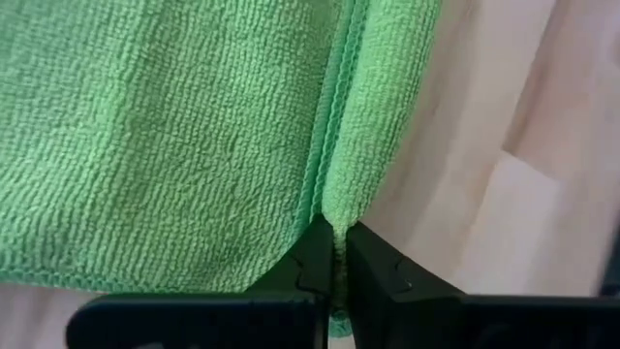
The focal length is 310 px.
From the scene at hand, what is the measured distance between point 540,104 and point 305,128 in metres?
0.115

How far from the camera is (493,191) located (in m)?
0.139

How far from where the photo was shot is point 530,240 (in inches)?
5.87

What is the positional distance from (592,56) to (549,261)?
0.102 meters

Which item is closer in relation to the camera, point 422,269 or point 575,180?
point 422,269

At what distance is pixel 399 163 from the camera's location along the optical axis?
0.123m

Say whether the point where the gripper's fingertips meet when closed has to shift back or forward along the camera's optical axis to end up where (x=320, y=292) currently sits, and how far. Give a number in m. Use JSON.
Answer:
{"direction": "back", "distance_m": 0.051}

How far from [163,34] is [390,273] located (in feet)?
0.301

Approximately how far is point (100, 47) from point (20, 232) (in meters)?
0.056

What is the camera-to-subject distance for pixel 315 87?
0.105 m

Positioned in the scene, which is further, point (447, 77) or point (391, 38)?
point (447, 77)

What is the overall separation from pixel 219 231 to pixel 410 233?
74mm

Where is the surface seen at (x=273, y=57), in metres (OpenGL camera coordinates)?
(-0.012, 0.038, -0.099)

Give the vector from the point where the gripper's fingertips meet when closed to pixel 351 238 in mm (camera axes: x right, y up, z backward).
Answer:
(0, 2, 24)

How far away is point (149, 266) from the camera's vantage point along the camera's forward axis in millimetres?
95

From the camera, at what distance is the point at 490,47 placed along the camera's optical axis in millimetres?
131

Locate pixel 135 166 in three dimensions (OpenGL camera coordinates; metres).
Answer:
(-0.053, 0.003, -0.092)

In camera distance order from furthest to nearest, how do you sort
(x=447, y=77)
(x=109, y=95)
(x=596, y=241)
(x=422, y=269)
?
(x=596, y=241) → (x=447, y=77) → (x=109, y=95) → (x=422, y=269)

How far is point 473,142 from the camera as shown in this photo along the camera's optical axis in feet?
0.435

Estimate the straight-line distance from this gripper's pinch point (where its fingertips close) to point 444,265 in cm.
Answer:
5.6

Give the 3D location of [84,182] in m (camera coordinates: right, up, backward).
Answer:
(-0.064, -0.002, -0.088)

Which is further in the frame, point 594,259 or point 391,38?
point 594,259

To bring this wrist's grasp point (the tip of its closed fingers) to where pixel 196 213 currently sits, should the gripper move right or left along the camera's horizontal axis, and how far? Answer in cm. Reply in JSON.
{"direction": "left", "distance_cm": 4.7}

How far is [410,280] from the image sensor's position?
0.207 ft

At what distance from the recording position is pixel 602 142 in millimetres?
159

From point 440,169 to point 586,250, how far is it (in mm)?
106

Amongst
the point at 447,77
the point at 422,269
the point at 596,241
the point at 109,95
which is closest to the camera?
the point at 422,269
